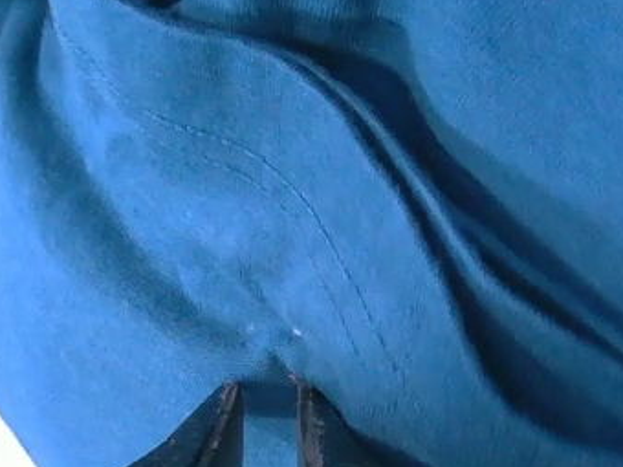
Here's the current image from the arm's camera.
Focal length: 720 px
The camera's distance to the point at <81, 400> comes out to 0.188 metres.
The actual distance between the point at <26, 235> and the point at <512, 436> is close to 0.133 metres.
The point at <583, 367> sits 0.097 metres from the camera.
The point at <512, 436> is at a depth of 0.104 metres.
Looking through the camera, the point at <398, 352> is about 0.116 metres away.
